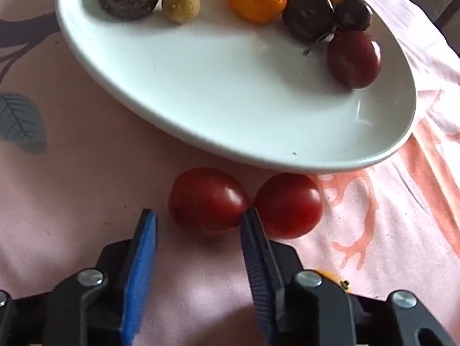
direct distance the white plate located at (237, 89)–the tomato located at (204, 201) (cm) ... 8
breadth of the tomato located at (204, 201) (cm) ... 3
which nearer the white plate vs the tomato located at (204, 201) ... tomato
